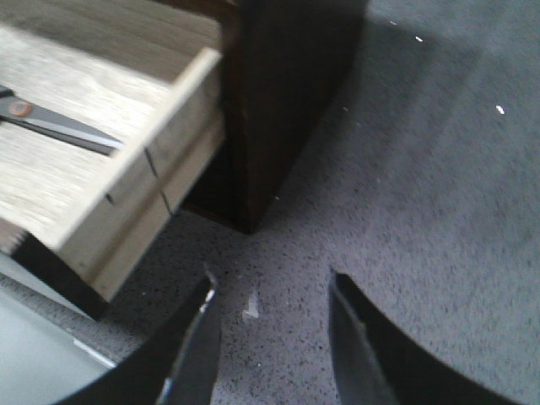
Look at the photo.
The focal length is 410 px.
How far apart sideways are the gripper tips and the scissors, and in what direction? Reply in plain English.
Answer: Around 0.152 meters to the left.
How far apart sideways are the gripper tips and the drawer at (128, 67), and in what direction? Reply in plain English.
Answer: Around 0.096 meters to the left.
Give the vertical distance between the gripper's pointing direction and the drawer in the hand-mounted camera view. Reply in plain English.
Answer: Jog 0.052 meters up.
